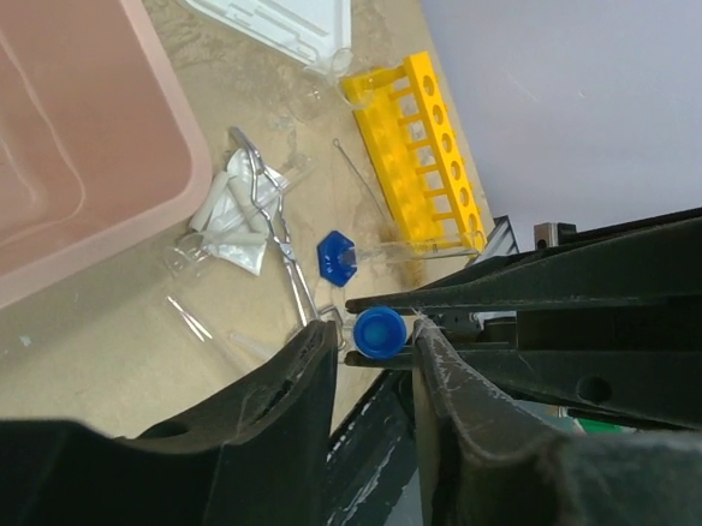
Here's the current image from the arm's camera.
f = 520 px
Operator: Which way in the image, up or down, should the robot move the blue cap at (380,330) to put it at the yellow holed rack at (433,207)?
Robot: up
Operator: quick depth q: does the yellow holed rack at (433,207) need to go farther from the cam or closer to the cam to get to the blue cap at (380,330)?
Robot: closer
Operator: Would the gripper, opening to 1 inch, be too small for the blue cap at (380,330)?
Robot: no
